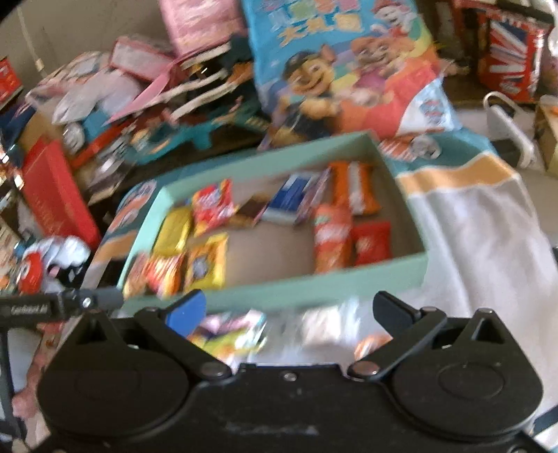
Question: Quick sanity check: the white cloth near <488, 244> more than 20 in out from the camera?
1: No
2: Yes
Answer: 1

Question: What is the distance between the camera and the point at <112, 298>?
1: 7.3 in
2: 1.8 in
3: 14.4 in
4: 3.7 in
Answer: 1

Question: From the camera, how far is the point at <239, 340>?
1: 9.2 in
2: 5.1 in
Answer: 1

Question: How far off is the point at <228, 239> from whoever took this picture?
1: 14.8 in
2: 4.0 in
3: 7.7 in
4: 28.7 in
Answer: 1

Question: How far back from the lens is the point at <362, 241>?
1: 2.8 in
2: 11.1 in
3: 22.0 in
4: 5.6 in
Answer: 2

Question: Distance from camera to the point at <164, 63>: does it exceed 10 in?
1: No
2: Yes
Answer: 2

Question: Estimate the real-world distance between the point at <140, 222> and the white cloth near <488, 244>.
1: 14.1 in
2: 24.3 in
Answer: 2

